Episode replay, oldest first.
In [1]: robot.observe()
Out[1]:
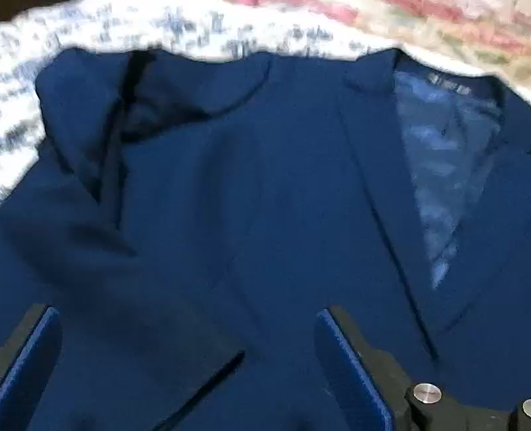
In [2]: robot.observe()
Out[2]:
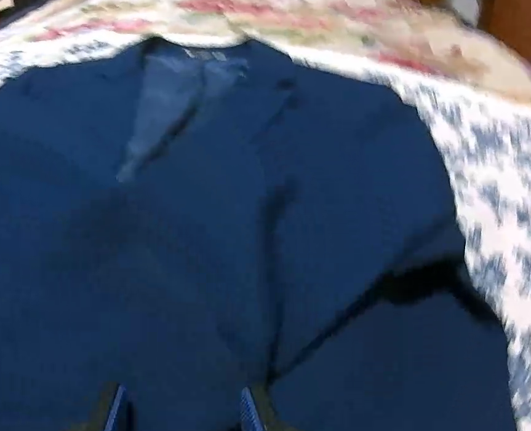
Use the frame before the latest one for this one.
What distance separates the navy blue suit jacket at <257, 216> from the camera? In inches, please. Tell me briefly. 10 in or so.
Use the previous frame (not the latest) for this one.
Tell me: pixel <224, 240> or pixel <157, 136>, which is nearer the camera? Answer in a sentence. Pixel <224, 240> is nearer the lens.
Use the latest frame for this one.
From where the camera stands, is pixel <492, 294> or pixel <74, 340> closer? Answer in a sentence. That's pixel <74, 340>.
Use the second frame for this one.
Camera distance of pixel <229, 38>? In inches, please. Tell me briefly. Estimated at 21 in.
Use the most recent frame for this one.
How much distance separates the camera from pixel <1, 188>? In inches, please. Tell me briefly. Maybe 8 in.
